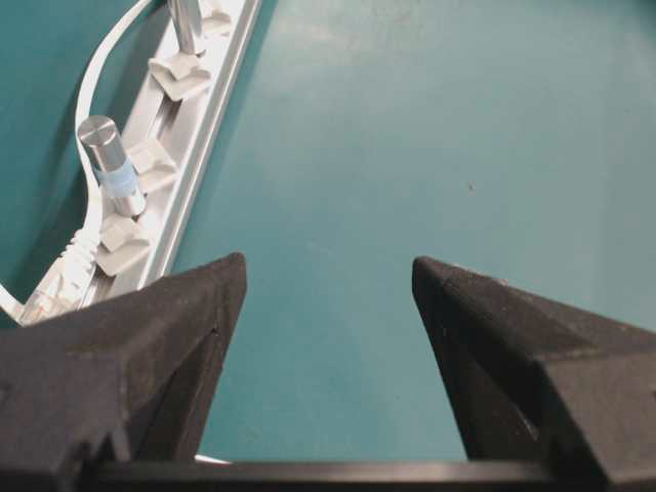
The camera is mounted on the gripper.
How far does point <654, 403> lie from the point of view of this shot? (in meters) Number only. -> 0.089
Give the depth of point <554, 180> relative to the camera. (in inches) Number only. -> 11.8
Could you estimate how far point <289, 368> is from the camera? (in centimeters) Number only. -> 25.9
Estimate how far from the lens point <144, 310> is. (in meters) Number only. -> 0.110
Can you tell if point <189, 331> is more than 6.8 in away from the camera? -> Nope.
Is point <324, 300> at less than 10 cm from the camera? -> Nope.
